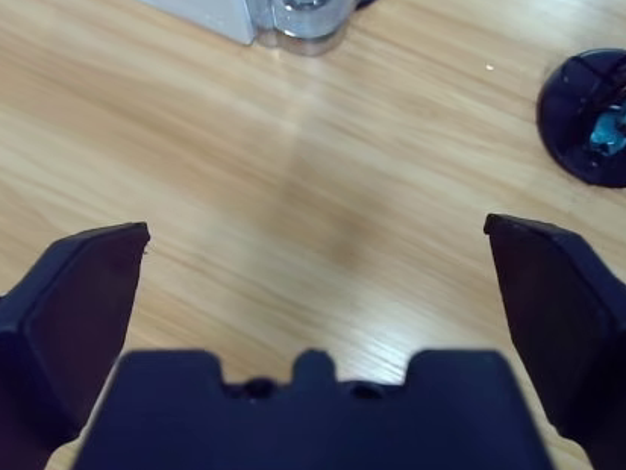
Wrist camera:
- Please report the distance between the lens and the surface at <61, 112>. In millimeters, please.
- approx. 370 millimeters
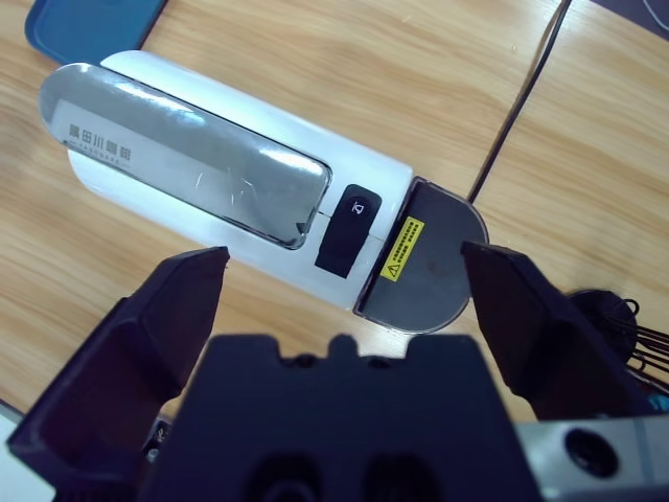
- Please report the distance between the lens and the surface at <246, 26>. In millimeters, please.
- approx. 372 millimeters
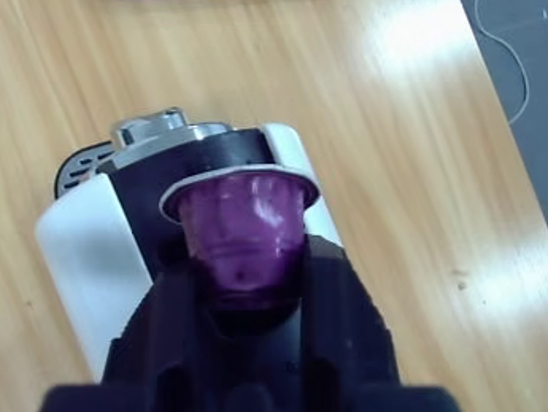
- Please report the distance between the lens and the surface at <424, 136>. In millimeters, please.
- approx. 443 millimeters
